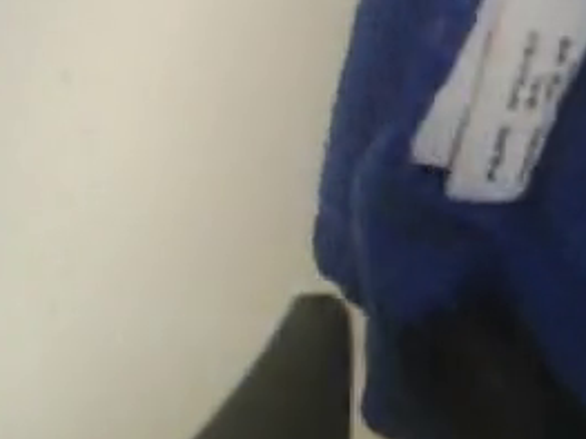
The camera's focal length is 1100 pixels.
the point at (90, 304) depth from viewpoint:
0.163 metres
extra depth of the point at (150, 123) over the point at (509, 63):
0.054 metres
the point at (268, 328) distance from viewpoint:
0.154 metres
